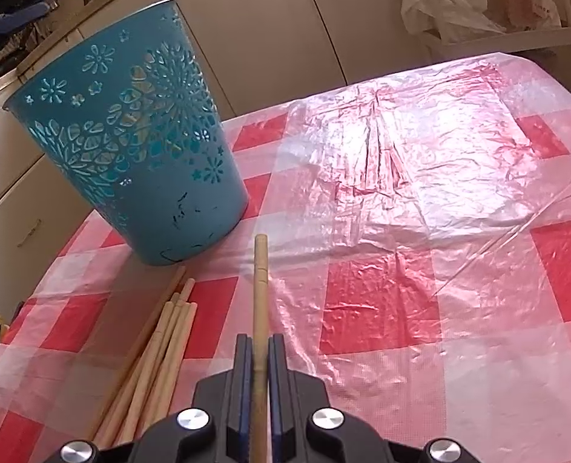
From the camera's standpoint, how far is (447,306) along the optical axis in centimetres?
15.0

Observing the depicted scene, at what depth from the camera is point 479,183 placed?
0.199m

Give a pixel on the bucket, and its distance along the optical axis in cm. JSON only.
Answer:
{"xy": [137, 154], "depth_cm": 19.9}

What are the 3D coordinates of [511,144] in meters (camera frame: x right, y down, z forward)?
(0.152, -0.061, 0.212)

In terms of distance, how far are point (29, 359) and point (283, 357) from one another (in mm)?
239

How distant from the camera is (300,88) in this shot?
3.473 ft

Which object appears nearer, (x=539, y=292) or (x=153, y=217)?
(x=539, y=292)

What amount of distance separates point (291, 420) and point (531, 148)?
8.84 inches

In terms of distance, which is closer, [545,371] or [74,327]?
[545,371]

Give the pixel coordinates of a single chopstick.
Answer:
[258,287]

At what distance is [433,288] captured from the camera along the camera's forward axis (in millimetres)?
161

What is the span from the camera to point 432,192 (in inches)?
8.23

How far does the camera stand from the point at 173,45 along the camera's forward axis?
194 millimetres

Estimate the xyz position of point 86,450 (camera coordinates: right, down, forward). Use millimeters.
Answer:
(-41, 46, 60)

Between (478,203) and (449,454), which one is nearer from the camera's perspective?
(449,454)

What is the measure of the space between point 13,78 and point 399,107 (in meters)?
1.482

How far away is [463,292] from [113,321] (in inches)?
8.43

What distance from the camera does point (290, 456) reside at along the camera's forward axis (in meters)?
0.070

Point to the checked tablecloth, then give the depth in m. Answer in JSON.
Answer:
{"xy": [470, 275], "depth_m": 0.157}

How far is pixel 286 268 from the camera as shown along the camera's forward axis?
20.9cm
